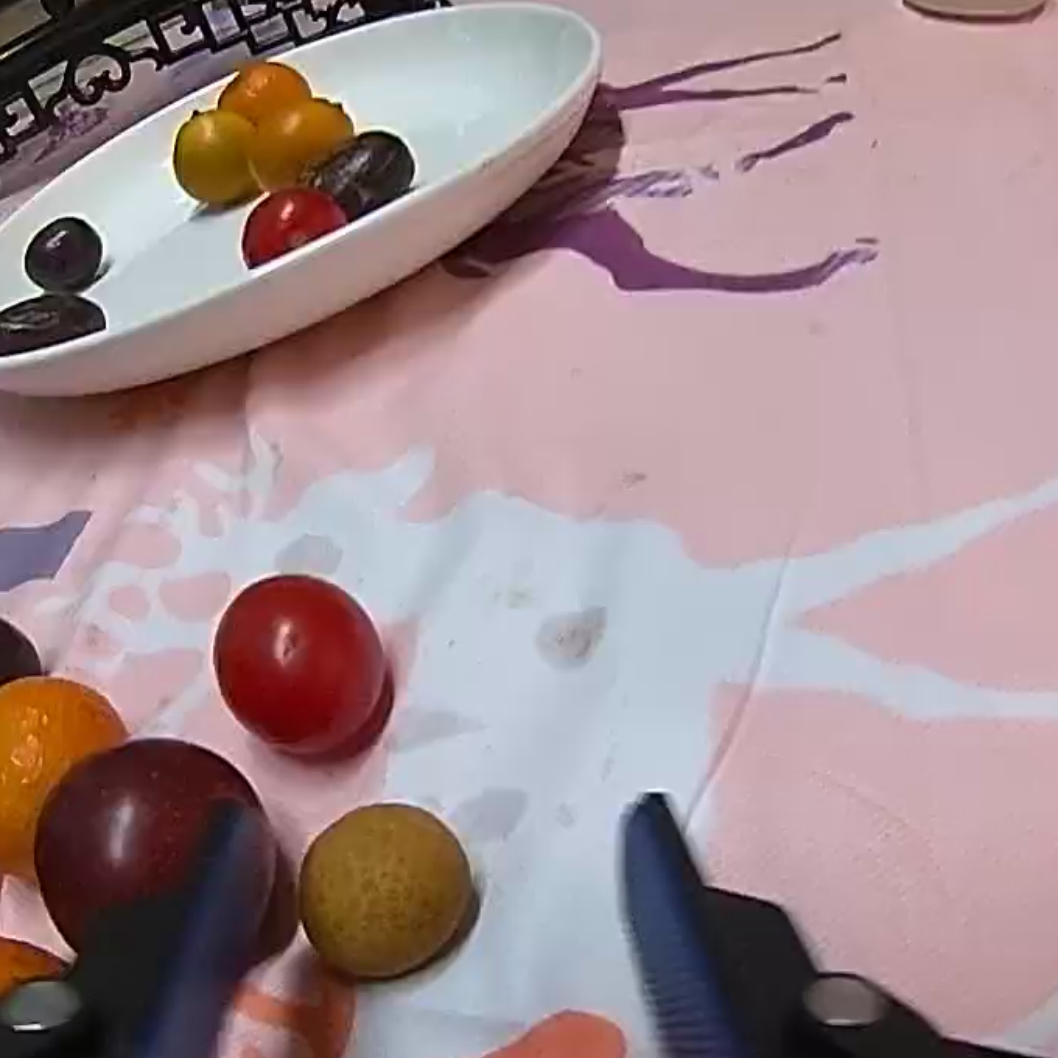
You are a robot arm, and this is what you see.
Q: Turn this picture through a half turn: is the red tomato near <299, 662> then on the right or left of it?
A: Right
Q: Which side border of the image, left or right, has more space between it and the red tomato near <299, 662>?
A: Right
